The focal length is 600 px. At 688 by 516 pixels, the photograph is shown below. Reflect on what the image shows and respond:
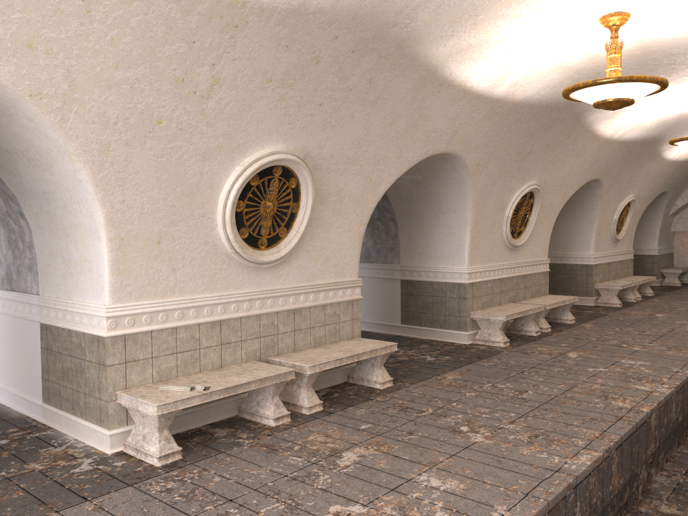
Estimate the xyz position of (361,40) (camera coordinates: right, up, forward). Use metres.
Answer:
(0.15, 1.96, 5.37)

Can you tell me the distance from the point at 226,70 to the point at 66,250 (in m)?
2.13

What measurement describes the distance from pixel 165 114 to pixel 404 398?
150 inches

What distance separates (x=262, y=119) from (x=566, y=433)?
3.94 meters

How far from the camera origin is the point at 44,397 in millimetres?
5733

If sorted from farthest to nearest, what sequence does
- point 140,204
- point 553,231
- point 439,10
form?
point 553,231 → point 439,10 → point 140,204

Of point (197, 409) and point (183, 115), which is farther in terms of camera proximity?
point (197, 409)

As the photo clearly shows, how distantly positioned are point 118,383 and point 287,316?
199 cm

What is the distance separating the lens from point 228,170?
549cm

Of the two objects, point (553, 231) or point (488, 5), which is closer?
point (488, 5)

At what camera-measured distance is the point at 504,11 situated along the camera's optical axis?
18.8 feet

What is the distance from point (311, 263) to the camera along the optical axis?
6.71 meters

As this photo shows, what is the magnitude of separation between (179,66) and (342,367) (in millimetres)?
4023

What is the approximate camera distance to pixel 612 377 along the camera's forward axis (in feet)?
24.0

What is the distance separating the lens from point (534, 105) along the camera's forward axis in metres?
8.28

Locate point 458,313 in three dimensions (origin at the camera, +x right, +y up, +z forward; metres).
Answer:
(1.84, -0.89, 9.57)

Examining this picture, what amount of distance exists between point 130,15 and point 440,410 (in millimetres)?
4460

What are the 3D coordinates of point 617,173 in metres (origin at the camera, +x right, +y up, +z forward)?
(5.98, 1.86, 13.05)

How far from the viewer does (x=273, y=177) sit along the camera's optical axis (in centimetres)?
588

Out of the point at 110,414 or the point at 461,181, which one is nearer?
the point at 110,414

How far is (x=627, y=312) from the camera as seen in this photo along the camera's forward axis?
42.1ft

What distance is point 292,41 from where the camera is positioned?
16.3ft

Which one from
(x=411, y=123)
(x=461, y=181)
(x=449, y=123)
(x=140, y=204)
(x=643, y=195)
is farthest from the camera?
(x=643, y=195)
